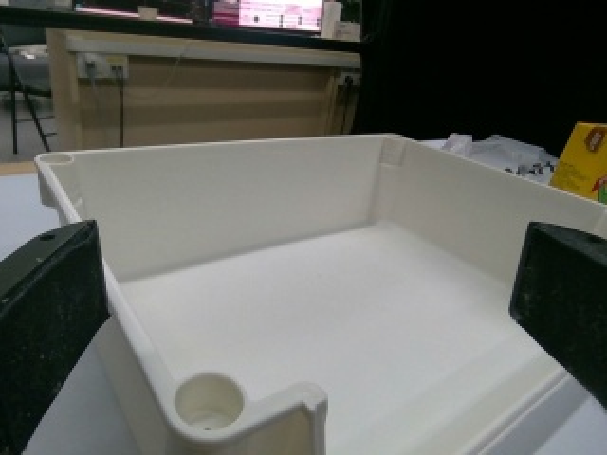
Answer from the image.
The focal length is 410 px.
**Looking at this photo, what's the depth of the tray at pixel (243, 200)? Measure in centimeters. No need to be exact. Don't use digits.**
twenty-nine centimetres

